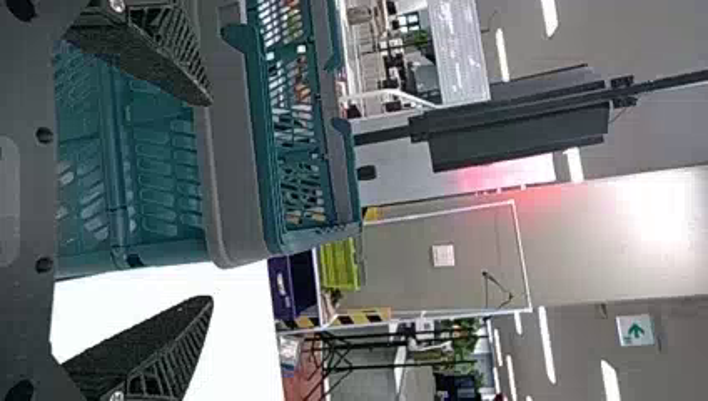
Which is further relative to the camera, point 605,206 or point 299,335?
point 299,335

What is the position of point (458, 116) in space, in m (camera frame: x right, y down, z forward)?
(0.400, -0.335, 1.463)

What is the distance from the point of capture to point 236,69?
0.899 feet

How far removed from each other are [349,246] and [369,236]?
1.122 feet

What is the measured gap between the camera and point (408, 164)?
224.7cm

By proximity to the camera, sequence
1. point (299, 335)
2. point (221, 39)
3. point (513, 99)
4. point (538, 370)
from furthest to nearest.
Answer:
1. point (538, 370)
2. point (299, 335)
3. point (513, 99)
4. point (221, 39)

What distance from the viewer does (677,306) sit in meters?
2.483

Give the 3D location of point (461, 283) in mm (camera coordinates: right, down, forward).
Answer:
(609, 502, 2158)

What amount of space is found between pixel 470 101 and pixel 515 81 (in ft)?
0.775

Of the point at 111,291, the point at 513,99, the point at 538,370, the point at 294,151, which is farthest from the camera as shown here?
the point at 538,370

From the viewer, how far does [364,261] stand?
90.86 inches

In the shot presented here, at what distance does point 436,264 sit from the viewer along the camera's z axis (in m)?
2.199

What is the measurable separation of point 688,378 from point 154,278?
132.85 inches

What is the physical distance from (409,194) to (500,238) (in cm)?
58.8

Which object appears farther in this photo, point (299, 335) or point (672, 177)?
point (299, 335)

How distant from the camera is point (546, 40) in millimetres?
4079

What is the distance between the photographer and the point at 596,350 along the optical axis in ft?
12.109

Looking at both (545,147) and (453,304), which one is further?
(453,304)

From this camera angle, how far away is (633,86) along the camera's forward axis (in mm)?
1330

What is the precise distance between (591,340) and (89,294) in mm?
4575

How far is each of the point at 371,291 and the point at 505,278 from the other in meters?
0.802

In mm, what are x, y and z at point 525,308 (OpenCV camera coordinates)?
(885, 584, 1926)

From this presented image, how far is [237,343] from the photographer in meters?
0.617
